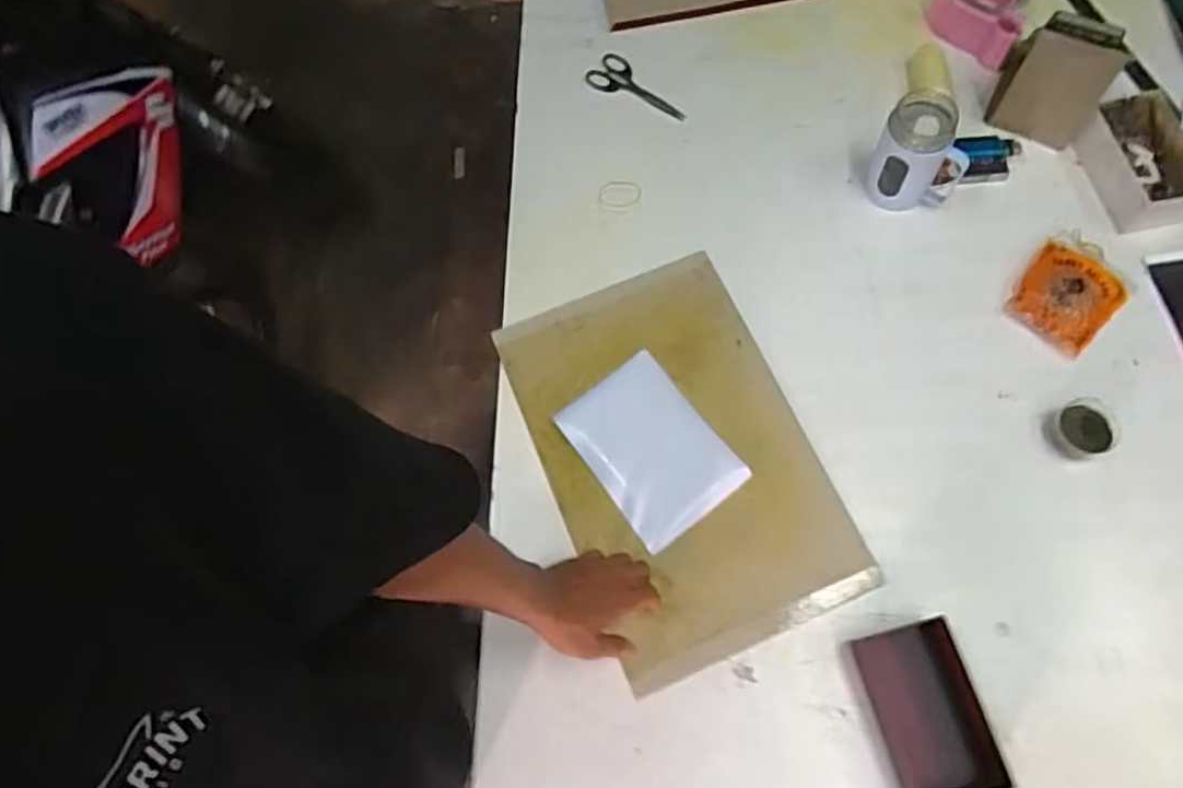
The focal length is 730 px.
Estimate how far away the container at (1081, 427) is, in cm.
79.0
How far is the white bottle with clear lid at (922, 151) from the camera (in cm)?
87.1
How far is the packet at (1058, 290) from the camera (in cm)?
85.2
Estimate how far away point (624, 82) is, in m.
1.016
